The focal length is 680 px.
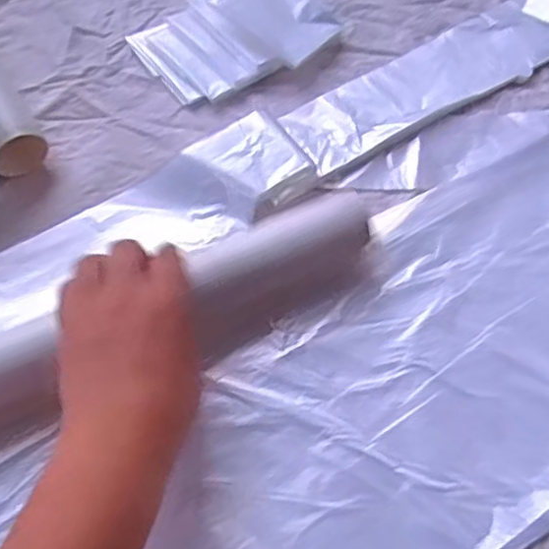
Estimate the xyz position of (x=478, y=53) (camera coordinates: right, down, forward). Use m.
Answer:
(0.153, -0.166, 0.512)

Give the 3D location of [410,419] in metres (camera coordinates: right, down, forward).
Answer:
(0.076, 0.081, 0.384)

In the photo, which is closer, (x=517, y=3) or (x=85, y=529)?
(x=85, y=529)

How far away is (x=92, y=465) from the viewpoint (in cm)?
28.4

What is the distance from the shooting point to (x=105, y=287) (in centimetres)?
34.6

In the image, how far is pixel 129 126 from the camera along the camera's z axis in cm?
48.8

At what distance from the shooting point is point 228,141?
456mm

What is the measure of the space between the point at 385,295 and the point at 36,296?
0.21 m

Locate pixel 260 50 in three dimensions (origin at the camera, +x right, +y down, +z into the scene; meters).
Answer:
(-0.010, -0.164, 0.496)

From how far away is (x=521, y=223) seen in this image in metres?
0.44

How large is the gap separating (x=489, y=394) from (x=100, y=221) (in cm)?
26.2

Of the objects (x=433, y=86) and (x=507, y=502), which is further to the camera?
(x=433, y=86)

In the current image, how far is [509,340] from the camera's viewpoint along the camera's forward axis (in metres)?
0.41

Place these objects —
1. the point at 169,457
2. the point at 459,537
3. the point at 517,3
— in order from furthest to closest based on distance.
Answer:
the point at 517,3 → the point at 459,537 → the point at 169,457

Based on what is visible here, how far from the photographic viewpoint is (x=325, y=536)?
1.167ft

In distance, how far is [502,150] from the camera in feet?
1.54

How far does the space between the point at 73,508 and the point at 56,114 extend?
315 mm

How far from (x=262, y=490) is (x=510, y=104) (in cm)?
32.4

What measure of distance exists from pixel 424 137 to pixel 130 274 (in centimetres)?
24.1

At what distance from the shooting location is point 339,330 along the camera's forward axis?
408 mm

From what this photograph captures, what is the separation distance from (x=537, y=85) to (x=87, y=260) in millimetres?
354

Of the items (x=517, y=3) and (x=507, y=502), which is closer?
(x=507, y=502)

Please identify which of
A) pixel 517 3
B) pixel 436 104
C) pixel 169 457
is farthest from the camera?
pixel 517 3
